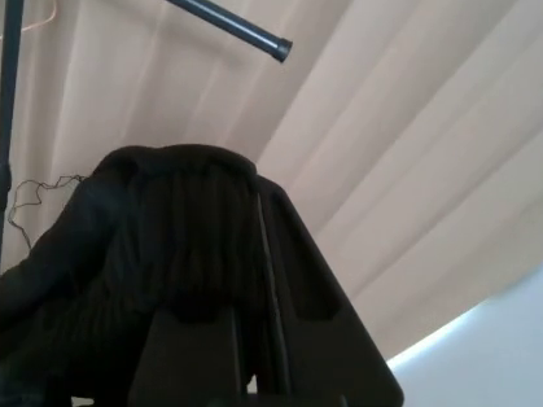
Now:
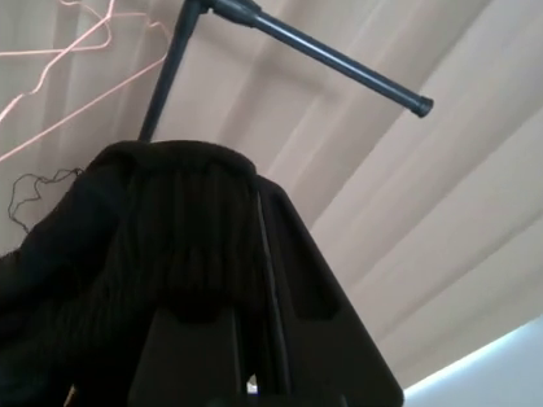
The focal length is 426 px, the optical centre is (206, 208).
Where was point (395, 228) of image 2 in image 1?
[323, 208]
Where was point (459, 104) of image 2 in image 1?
[372, 67]
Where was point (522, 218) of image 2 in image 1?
[454, 196]
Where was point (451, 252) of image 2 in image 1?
[384, 234]
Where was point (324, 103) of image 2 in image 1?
[232, 68]
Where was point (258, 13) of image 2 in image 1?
out of view
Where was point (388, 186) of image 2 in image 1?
[309, 160]
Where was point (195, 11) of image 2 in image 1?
out of view
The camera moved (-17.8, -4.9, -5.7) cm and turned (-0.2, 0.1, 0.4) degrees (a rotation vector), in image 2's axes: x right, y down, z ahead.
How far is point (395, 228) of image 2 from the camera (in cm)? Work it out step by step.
In image 1: (323, 208)
Lens distortion: small
Without the rotation = (323, 208) rotated by (0.2, -0.1, -0.4) degrees = (322, 206)
Parallax in x = 322 - 395 = -73 px
Pixels from centre = 322 - 206 = 116 px
Depth = (focal length × move right - pixels from centre × move ahead) / parallax = (426 × (-17.8) - 116 × (-5.7)) / (-73) = (-7582.8 - (-661.2)) / (-73) = -6921.6 / (-73) = 94.8 cm
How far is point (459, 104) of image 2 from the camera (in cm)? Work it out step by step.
In image 1: (372, 67)
Lens distortion: small
Without the rotation = (372, 67) rotated by (0.2, -0.1, -0.4) degrees = (370, 64)
Parallax in x = 370 - 459 = -89 px
Pixels from centre = 370 - 206 = 164 px
Depth = (focal length × move right - pixels from centre × move ahead) / parallax = (426 × (-17.8) - 164 × (-5.7)) / (-89) = (-7582.8 - (-934.8)) / (-89) = -6648 / (-89) = 74.7 cm
